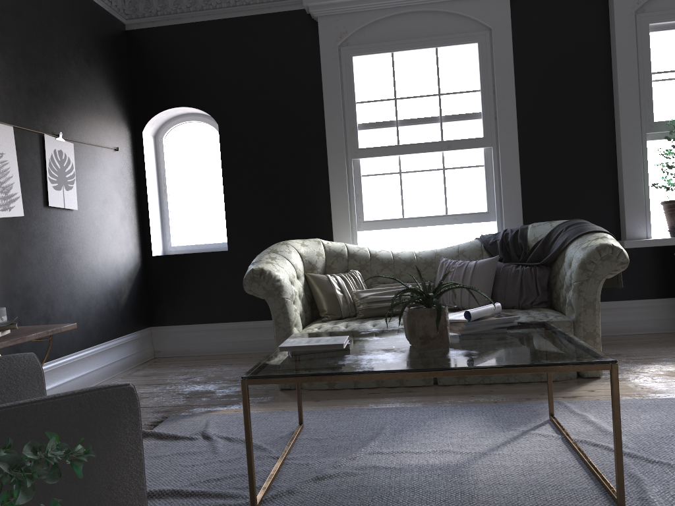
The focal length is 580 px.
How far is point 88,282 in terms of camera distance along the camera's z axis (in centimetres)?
511

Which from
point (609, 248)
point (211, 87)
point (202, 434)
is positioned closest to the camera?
point (202, 434)

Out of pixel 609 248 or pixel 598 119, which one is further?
pixel 598 119

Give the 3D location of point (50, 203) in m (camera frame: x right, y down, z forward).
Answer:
(-2.26, -0.48, 4.60)

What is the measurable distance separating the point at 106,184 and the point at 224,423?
2969 mm

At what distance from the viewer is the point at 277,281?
4.40m

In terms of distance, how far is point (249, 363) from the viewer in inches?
218

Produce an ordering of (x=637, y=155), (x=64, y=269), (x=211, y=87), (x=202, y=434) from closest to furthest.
(x=202, y=434)
(x=64, y=269)
(x=637, y=155)
(x=211, y=87)

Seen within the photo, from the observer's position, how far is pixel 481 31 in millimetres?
5604

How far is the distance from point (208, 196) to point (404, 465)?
443 cm

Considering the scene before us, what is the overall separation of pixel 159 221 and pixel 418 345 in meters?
4.57

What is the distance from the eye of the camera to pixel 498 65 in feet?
18.3

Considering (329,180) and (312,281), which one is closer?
(312,281)

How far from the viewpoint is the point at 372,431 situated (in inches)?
130

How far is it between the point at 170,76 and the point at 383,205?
2615 millimetres

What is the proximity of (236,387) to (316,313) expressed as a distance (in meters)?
0.96

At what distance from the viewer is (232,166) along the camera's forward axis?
19.9 ft

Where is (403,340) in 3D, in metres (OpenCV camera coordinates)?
(0.33, 0.38, 2.93)

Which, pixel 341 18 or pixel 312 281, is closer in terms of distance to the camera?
pixel 312 281

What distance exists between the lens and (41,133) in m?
4.57

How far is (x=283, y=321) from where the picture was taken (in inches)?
172

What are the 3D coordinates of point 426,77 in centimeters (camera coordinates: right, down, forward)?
(87, -183, 571)

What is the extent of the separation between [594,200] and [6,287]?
5.11 meters
